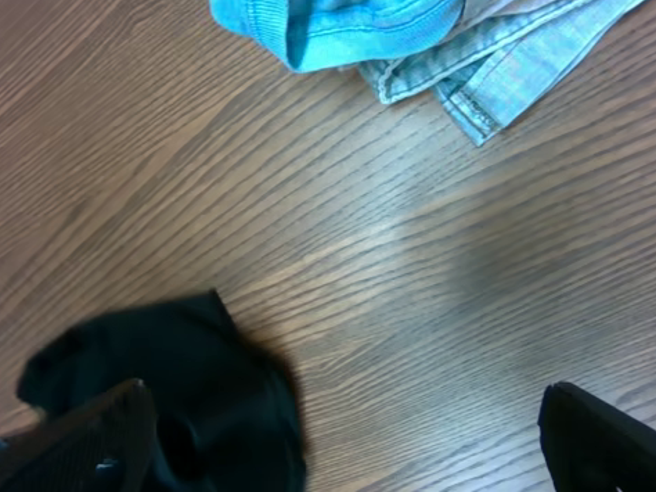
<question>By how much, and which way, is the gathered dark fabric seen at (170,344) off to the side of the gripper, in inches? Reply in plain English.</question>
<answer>Compared with the fingertips, the gathered dark fabric seen at (170,344) sits off to the side by 5.3 in to the left.</answer>
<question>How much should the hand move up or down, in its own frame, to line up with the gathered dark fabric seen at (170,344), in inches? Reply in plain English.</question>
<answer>For the arm to point straight at the gathered dark fabric seen at (170,344), its up/down shift in the end effector's frame is 5.5 in down.</answer>
